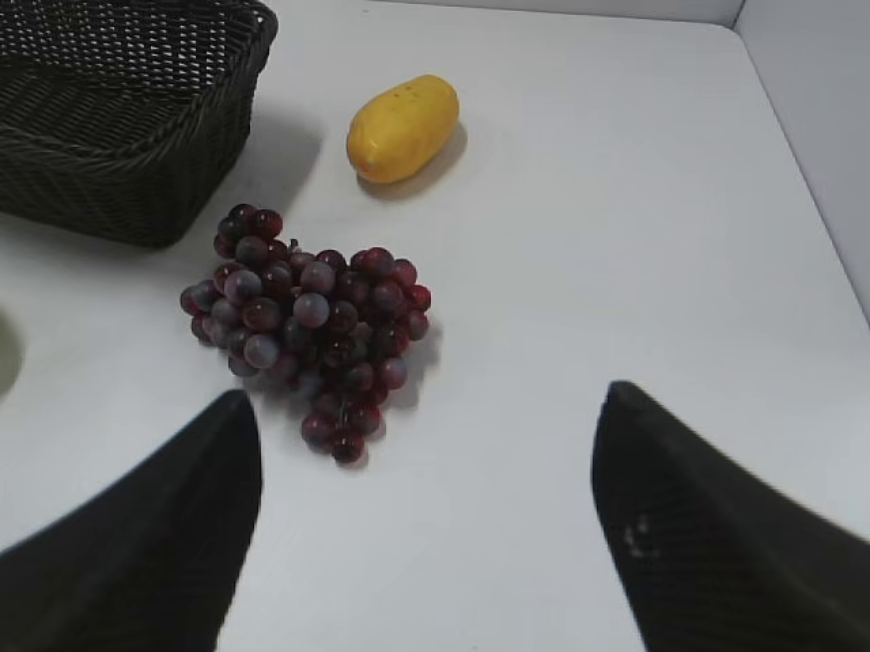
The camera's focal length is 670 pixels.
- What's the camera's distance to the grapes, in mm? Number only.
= 341
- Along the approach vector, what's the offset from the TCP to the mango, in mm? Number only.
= 384
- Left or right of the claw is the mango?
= left
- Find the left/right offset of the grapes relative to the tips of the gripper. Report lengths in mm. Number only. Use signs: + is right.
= -60
